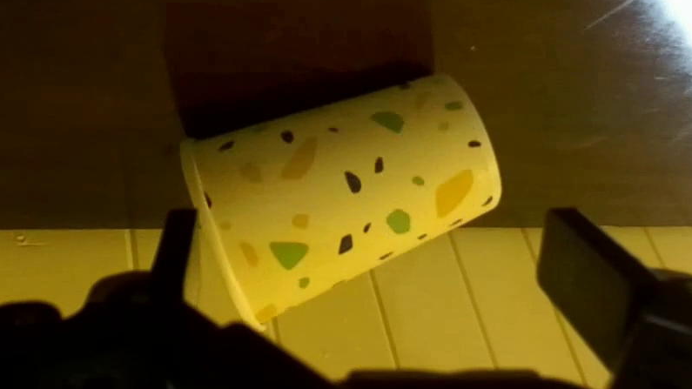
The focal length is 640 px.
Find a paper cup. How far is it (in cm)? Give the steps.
Pixel: (337, 184)
Edge pixels: (314, 109), (378, 263)
Size in the image = √((378 - 314)² + (263 - 109)²) = 167 px
Real size ≈ 6.3 cm
Depth = focal length × real size / size in the image = 640 × 6.3 / 167 = 24.1 cm
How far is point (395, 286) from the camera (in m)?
0.441
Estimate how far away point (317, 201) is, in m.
0.224
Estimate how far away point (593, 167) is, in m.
0.407
